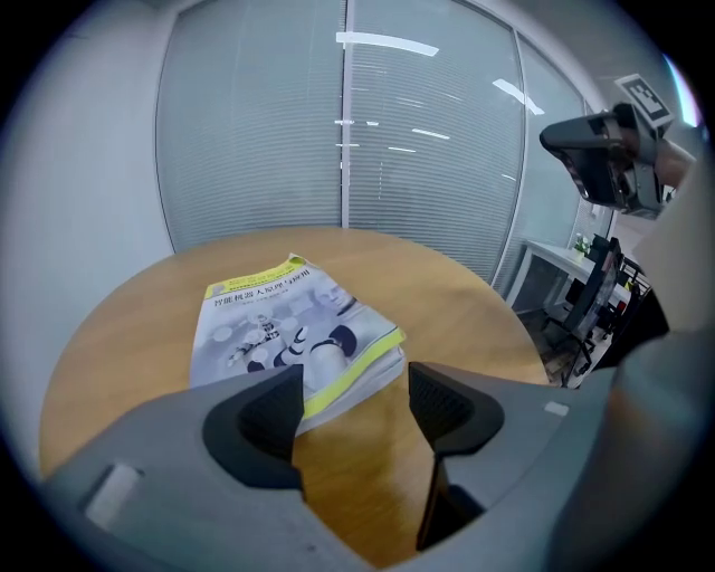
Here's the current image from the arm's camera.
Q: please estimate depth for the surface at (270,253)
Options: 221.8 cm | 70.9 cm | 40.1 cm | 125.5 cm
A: 40.1 cm
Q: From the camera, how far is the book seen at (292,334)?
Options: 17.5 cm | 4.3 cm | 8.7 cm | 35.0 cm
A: 17.5 cm
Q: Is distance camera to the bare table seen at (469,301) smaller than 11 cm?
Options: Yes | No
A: No
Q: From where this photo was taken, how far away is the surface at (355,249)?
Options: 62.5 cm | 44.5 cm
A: 44.5 cm
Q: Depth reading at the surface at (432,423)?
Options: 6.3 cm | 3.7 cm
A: 6.3 cm
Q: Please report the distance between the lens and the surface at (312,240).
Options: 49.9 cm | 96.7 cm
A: 49.9 cm
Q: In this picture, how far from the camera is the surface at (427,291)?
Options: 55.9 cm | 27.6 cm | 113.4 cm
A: 27.6 cm
